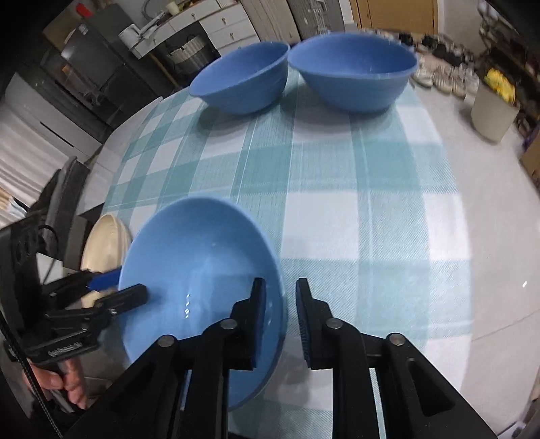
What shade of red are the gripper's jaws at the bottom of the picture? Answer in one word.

Black

What's the depth of the blue bowl at pixel (203, 270) in this frame? Answer in a sentence.

The estimated depth of the blue bowl at pixel (203, 270) from the camera is 20.6 centimetres.

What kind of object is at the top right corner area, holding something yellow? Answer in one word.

Bin

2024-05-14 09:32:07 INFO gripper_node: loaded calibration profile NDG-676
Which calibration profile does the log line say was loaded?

The log line says calibration profile NDG-676 was loaded.

Estimate the distance between the camera and the point at (313, 115). Answer in a sentence.

The depth at the point at (313, 115) is 25.9 centimetres.

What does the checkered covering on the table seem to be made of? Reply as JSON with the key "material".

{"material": "fabric"}

